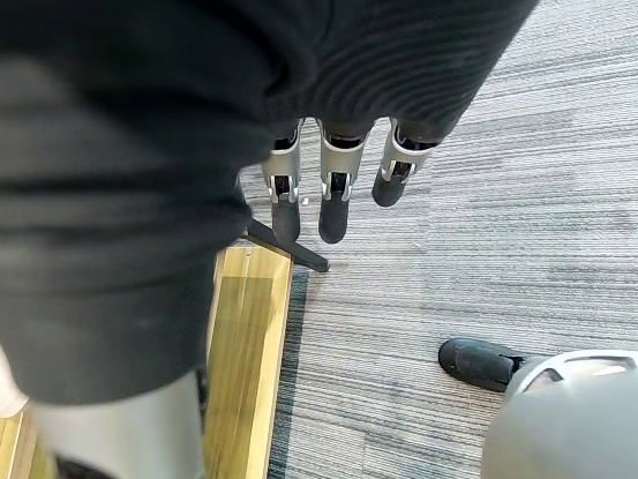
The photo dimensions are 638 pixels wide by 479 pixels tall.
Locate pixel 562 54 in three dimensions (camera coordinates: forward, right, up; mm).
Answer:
(549, 380, 289)

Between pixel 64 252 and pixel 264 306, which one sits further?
pixel 264 306

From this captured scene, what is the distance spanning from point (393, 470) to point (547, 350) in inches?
11.01

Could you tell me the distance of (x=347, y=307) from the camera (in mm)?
602

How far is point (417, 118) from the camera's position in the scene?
85 millimetres

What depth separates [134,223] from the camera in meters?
0.042

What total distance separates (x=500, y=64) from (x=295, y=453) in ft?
2.423

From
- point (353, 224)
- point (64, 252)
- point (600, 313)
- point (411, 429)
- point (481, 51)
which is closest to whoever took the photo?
point (64, 252)

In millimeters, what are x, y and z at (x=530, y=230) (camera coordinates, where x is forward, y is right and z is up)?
(510, 307, 13)

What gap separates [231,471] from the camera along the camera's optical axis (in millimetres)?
514

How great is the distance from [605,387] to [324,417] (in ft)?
1.642

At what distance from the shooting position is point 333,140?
128mm

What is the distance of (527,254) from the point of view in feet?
1.655

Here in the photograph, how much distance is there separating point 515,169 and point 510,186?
0.028 m

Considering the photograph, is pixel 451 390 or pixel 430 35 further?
pixel 451 390

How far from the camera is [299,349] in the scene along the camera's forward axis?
624 millimetres

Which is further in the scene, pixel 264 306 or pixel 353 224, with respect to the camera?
pixel 353 224

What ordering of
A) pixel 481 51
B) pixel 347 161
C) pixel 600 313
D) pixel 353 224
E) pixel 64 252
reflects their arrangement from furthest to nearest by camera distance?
1. pixel 353 224
2. pixel 600 313
3. pixel 347 161
4. pixel 481 51
5. pixel 64 252

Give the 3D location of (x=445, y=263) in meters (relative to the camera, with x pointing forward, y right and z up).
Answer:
(0.548, 0.199, -0.038)

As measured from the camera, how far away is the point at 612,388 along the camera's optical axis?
0.475ft

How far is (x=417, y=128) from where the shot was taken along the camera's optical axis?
0.099 m

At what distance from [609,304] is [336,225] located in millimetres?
468

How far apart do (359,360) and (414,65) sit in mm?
561
